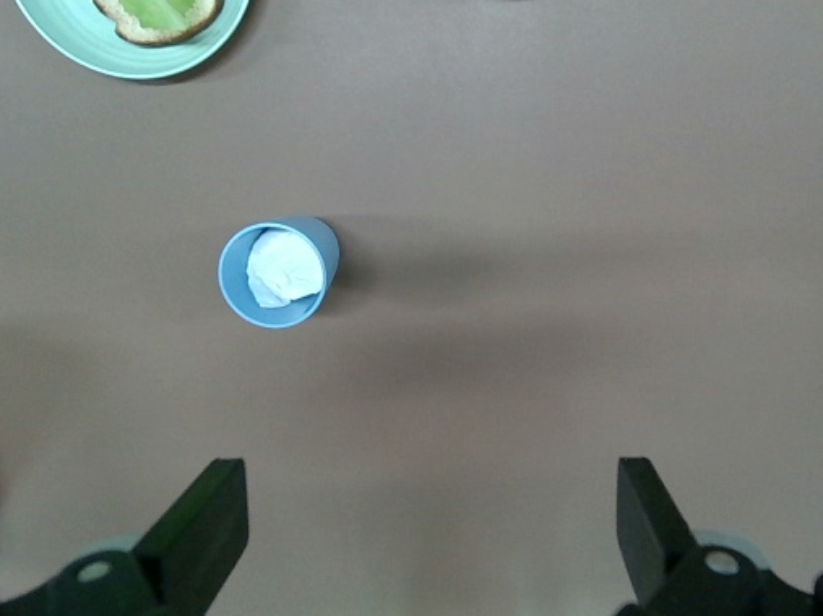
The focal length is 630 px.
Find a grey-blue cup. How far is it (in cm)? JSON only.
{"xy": [318, 235], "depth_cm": 49.2}
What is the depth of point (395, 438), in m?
0.588
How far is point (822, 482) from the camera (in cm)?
60.2
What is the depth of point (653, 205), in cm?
54.7
